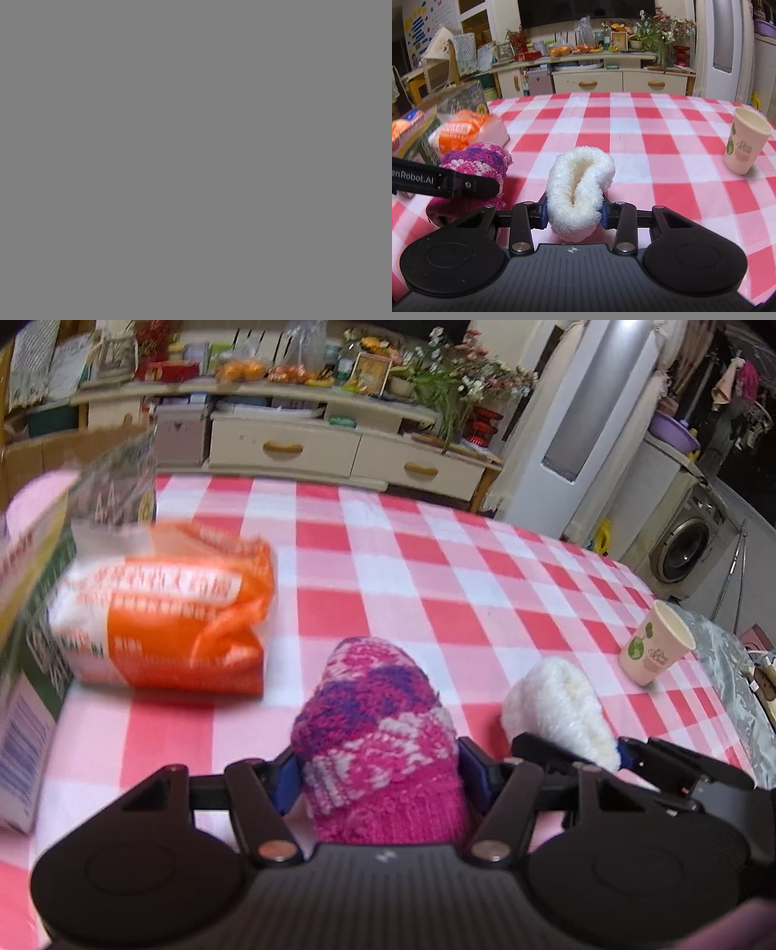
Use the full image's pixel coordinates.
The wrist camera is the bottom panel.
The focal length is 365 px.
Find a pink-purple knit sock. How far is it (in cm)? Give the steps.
Pixel: (377, 736)
Opposite edges: (295, 755), (456, 731)
Size in the image = sqrt((456 - 295)**2 + (755 - 731)**2) = 163 px
Physical size ~ 5.7 cm
Depth = focal length * physical size / size in the image = 365 * 5.7 / 163 = 12.8 cm
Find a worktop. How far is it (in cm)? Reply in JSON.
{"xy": [436, 592], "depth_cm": 30.2}
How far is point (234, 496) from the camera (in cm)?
32.3
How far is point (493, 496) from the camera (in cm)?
135.7
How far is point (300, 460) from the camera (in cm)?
107.9
